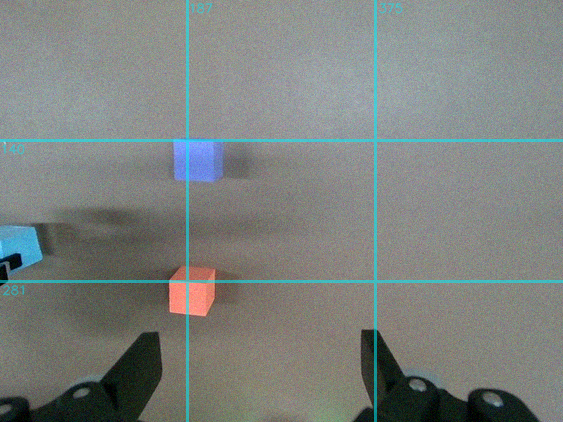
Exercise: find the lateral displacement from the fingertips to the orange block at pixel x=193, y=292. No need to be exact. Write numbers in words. Left by thirteen centimetres.
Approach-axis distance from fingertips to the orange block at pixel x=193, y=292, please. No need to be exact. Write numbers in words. Thirty-eight centimetres.
